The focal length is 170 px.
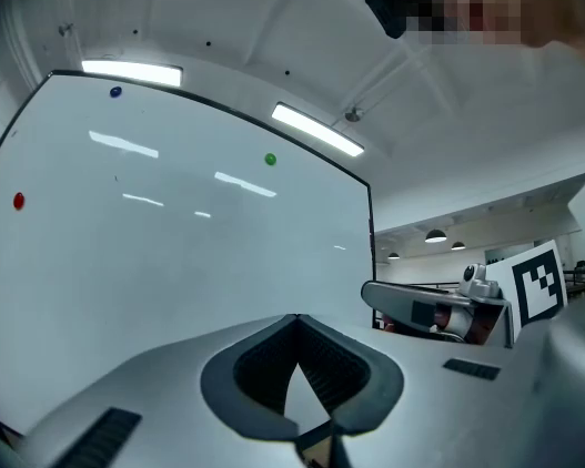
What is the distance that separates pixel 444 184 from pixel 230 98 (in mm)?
3390

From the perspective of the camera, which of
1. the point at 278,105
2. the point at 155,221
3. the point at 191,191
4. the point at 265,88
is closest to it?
the point at 155,221

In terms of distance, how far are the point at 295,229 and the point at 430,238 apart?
14.500ft

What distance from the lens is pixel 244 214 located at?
34.7 cm

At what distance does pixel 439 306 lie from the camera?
10.7 cm

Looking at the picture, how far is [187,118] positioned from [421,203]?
3.051m

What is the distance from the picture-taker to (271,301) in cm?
34.6

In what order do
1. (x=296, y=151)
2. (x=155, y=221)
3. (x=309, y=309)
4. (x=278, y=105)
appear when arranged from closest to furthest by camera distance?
1. (x=155, y=221)
2. (x=309, y=309)
3. (x=296, y=151)
4. (x=278, y=105)

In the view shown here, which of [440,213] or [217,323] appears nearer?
[217,323]

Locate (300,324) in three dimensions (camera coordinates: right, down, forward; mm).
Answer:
(4, 55, 95)

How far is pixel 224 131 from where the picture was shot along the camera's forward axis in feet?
1.129

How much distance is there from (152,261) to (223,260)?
0.414 feet

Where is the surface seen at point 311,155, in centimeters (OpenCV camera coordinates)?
(5.7, -24.5, 49.0)

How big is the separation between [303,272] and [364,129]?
110.16 inches

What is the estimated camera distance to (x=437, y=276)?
13.292 feet

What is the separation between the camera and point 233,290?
30.8 cm

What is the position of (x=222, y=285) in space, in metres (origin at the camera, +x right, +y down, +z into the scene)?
(-0.132, 0.097, 0.298)

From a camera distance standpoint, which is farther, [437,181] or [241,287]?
[437,181]

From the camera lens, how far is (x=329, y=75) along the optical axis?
1681 mm

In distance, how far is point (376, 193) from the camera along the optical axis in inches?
122.91

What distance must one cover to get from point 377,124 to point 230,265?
9.563 feet

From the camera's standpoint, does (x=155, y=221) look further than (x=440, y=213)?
No

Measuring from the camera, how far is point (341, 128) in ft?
6.816
